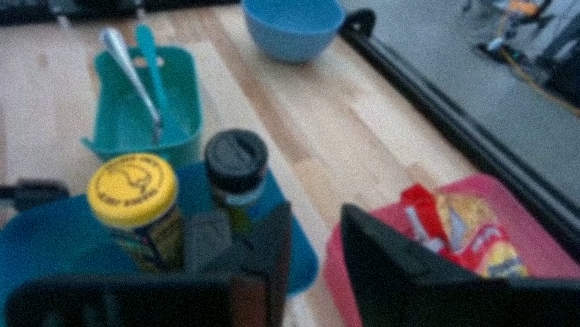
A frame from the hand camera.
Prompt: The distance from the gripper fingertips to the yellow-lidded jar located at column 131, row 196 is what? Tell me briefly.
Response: 0.118 meters.

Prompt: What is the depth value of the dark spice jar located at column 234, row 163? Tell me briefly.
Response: Roughly 0.199 meters.

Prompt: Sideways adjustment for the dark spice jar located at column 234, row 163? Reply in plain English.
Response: Roughly 0.048 meters left for the dark spice jar located at column 234, row 163.

